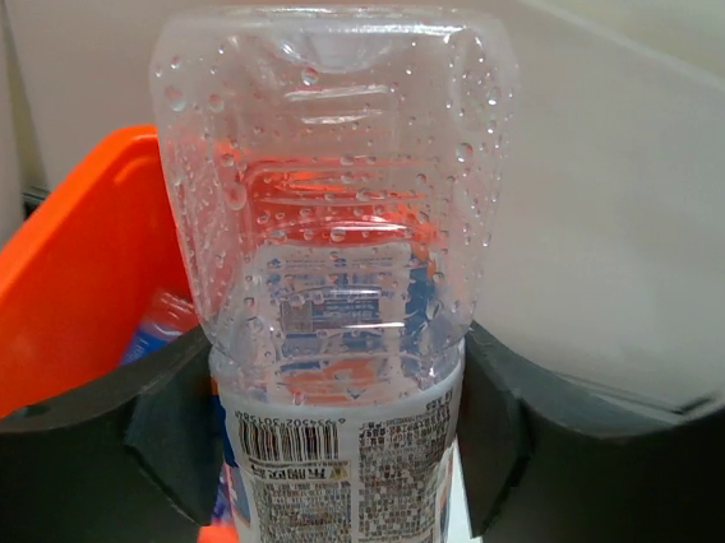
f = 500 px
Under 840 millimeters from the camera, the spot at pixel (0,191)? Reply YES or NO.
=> YES.
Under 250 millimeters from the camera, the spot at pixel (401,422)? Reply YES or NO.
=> YES.
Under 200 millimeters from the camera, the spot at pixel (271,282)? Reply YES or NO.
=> YES.
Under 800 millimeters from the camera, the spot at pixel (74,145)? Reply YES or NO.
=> YES.
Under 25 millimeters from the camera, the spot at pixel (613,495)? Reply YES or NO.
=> NO.
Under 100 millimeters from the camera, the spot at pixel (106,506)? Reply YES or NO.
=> YES.
